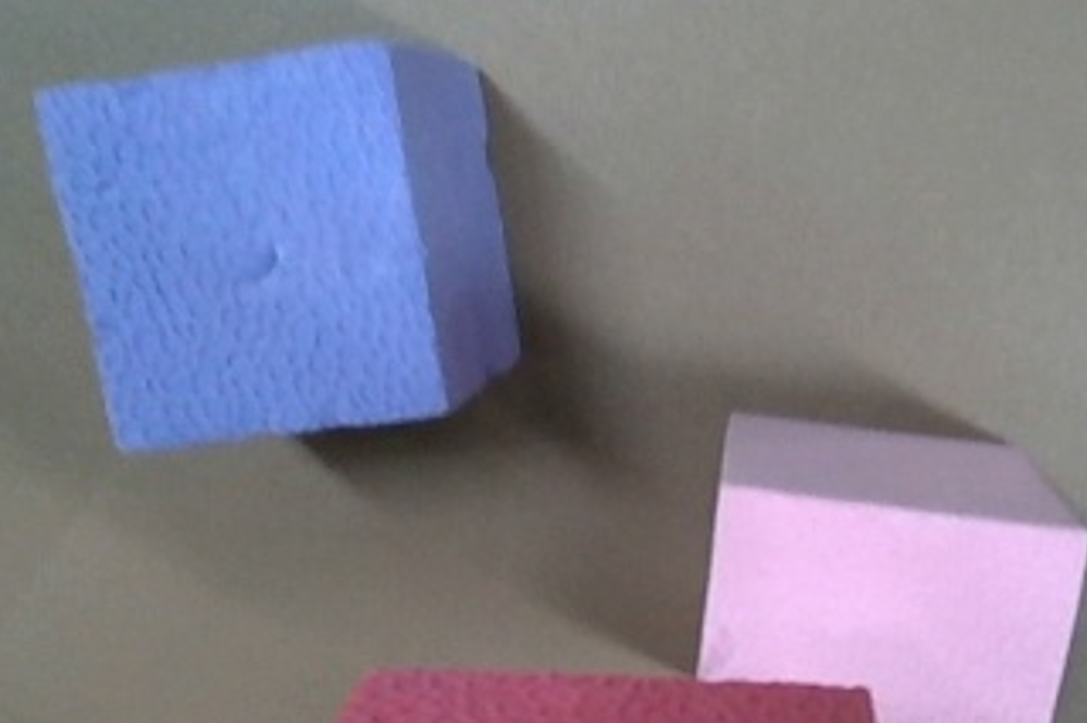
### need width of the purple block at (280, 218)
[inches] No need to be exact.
Close to 3 in.

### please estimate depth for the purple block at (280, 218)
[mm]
208 mm from the camera.

